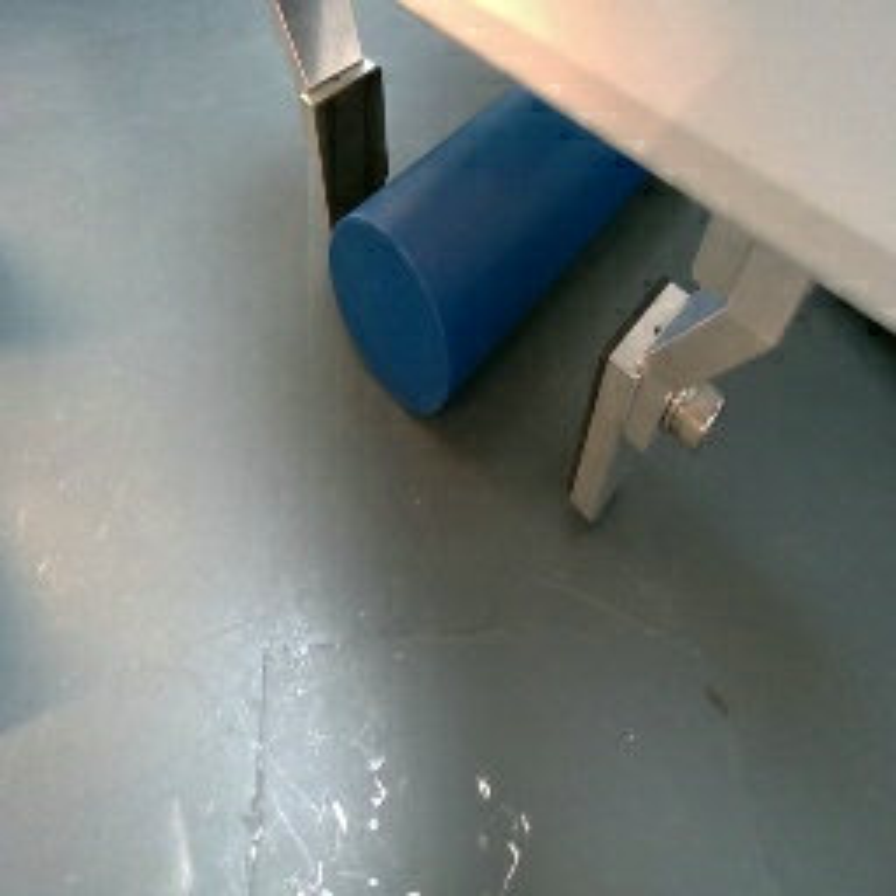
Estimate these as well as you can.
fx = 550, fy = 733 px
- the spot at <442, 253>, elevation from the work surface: 3.7 cm
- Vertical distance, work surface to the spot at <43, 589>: 0.0 cm
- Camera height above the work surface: 11.5 cm
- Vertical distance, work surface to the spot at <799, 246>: 7.6 cm
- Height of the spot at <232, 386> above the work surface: 0.0 cm
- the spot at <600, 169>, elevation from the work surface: 3.0 cm
